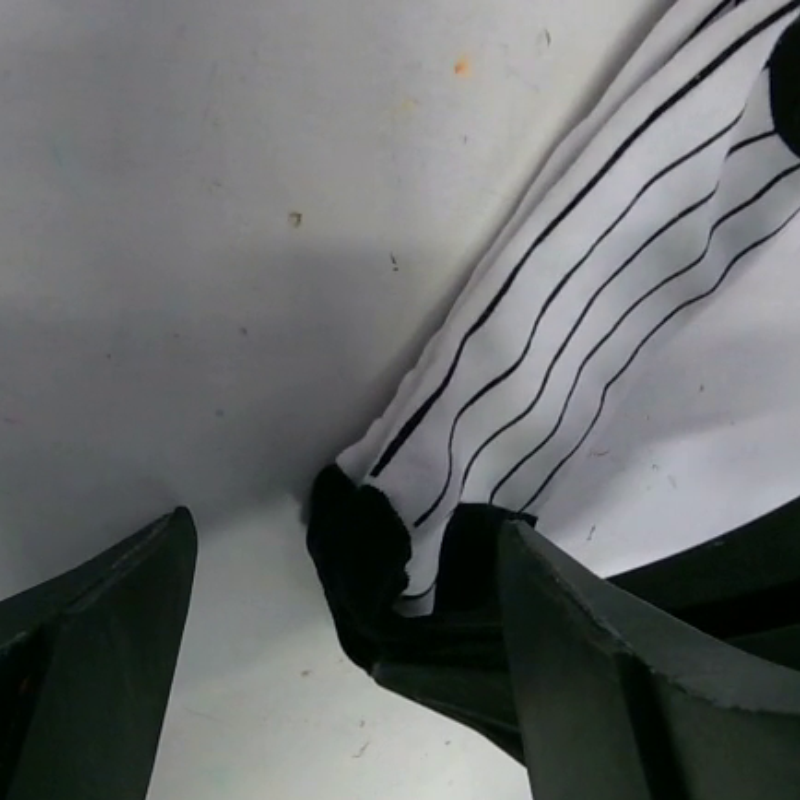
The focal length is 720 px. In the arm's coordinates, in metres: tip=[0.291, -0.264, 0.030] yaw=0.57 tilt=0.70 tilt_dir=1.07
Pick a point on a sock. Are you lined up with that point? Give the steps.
Sock: pixel (598, 312)
Going straight down, the gripper lands at: (290, 481)
Error right in the picture ~ 0.086 m
Error up in the picture ~ 0.025 m
Picture right, in the arm's axes = (cos(yaw), sin(yaw)) = (cos(0.57), sin(0.57)) = (0.842, 0.540)
Picture up, in the arm's axes = (-sin(yaw), cos(yaw)) = (-0.540, 0.842)
Move = error right * picture right + error up * picture up = 0.086 * (0.842, 0.540) + 0.025 * (-0.540, 0.842) = (0.059, 0.067) m
New position = tip + move = (0.291, -0.264) + (0.059, 0.067) = (0.350, -0.197) m
Length of the move = sqrt(0.059**2 + 0.067**2) = 0.089 m
Lined up (within 0.02 m)? 0.089 >= 0.02, so no
